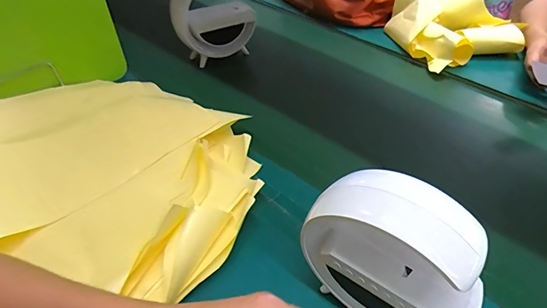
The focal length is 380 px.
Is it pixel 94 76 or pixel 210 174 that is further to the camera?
pixel 94 76

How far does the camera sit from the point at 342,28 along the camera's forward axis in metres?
0.826

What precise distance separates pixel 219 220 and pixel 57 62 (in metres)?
0.324

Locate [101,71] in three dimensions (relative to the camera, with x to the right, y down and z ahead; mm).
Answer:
(-253, -125, 594)

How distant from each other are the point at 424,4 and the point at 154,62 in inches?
21.32

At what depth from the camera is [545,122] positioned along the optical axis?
1.920ft

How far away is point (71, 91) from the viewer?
56.6 cm

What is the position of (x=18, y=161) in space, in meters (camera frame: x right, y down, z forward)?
(-0.277, 0.007, 0.451)

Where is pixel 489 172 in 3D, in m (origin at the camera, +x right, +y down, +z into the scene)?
(0.353, 0.030, 0.577)

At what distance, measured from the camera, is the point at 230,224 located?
427 mm

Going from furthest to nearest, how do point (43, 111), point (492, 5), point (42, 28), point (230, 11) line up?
1. point (492, 5)
2. point (230, 11)
3. point (43, 111)
4. point (42, 28)

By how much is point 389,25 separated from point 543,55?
0.305 metres

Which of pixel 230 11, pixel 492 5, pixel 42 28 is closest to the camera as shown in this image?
pixel 42 28

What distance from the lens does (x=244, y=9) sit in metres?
0.694

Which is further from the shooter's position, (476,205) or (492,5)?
(492,5)

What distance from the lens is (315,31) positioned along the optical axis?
97.4 centimetres

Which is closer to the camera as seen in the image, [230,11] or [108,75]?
[108,75]

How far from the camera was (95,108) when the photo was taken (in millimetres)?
542

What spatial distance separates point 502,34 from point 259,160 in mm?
565

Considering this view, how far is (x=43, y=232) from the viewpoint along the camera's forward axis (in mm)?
407

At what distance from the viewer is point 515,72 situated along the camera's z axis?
0.689 meters

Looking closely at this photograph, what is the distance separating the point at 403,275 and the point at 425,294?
0.021 metres

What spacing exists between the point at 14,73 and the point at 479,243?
56.4 centimetres
